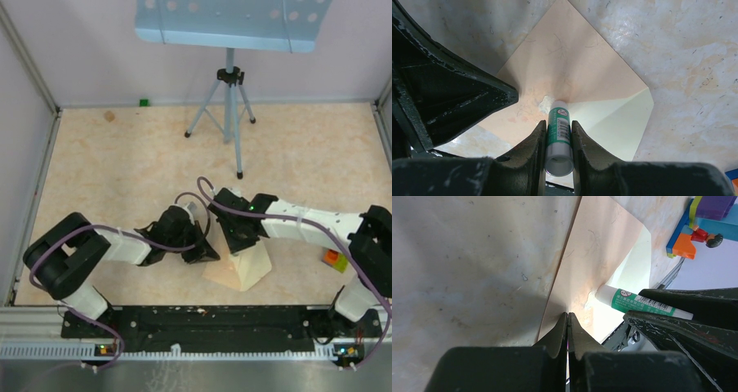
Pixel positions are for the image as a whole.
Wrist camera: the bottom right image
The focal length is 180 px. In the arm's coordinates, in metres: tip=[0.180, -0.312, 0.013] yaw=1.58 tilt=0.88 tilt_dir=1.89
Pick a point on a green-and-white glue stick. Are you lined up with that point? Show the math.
Green-and-white glue stick: pixel (636, 303)
Going straight down, the gripper lands at: (564, 314)
Gap right in the image ≈ 0.038 m
Gap up in the image ≈ 0.013 m
Image right, in the arm's axes = (cos(yaw), sin(yaw)) = (cos(1.58), sin(1.58)) = (-0.009, 1.000)
Image up, in the arm's axes = (-sin(yaw), cos(yaw)) = (-1.000, -0.009)
Move = gap right × image right + gap up × image up = 0.038 × (-0.009, 1.000) + 0.013 × (-1.000, -0.009) = (-0.013, 0.038) m
Target = tip + move = (0.180, -0.312) + (-0.013, 0.038) = (0.167, -0.274) m
Distance to move = √((-0.013)² + 0.038²) = 0.040 m
Lined up (within 0.02 m)? 0.040 ≥ 0.02, so no
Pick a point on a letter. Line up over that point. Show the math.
Letter: pixel (636, 265)
Going straight down, the gripper lands at: (564, 314)
Gap right in the image ≈ 0.143 m
Gap up in the image ≈ -0.006 m, ignoring height (the point only appears above the landing spot because of the viewpoint)
Image right, in the arm's axes = (cos(yaw), sin(yaw)) = (cos(1.58), sin(1.58)) = (-0.009, 1.000)
Image up, in the arm's axes = (-sin(yaw), cos(yaw)) = (-1.000, -0.009)
Move = gap right × image right + gap up × image up = 0.143 × (-0.009, 1.000) + (-0.006) × (-1.000, -0.009) = (0.005, 0.143) m
Target = tip + move = (0.180, -0.312) + (0.005, 0.143) = (0.185, -0.169) m
Distance to move = √(0.005² + 0.143²) = 0.143 m
Lined up before moving (within 0.02 m)? 0.143 ≥ 0.02, so no
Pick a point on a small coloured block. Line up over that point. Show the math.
Small coloured block: pixel (690, 236)
Going straight down, the gripper lands at: (564, 314)
Gap right in the image ≈ 0.299 m
Gap up in the image ≈ 0.002 m
Image right, in the arm's axes = (cos(yaw), sin(yaw)) = (cos(1.58), sin(1.58)) = (-0.009, 1.000)
Image up, in the arm's axes = (-sin(yaw), cos(yaw)) = (-1.000, -0.009)
Move = gap right × image right + gap up × image up = 0.299 × (-0.009, 1.000) + 0.002 × (-1.000, -0.009) = (-0.005, 0.299) m
Target = tip + move = (0.180, -0.312) + (-0.005, 0.299) = (0.175, -0.013) m
Distance to move = √((-0.005)² + 0.299²) = 0.299 m
Lined up before moving (within 0.02 m)? 0.299 ≥ 0.02, so no
